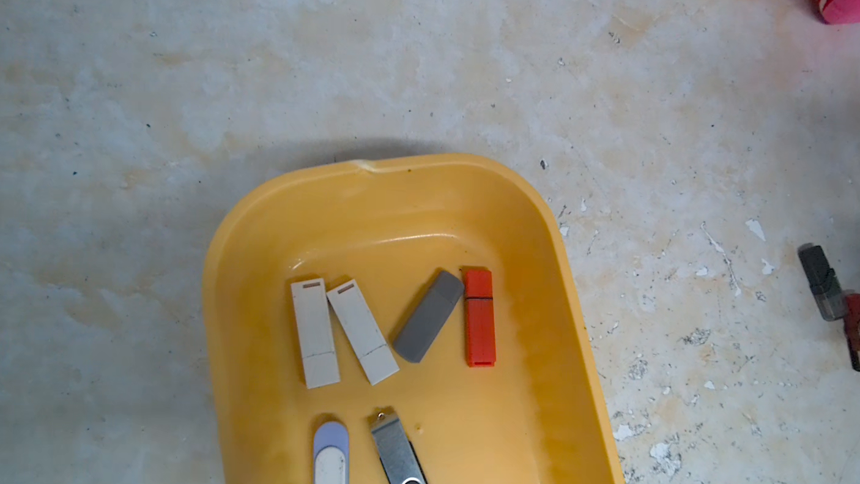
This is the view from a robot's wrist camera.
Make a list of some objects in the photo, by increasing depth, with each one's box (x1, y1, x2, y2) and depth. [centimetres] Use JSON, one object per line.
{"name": "white USB flash drive", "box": [291, 278, 340, 389], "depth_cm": 22.6}
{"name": "white USB flash drive", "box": [328, 280, 399, 384], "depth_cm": 23.0}
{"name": "gray USB flash drive", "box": [393, 270, 464, 363], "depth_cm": 23.8}
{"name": "red USB flash drive", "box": [462, 268, 496, 367], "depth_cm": 24.3}

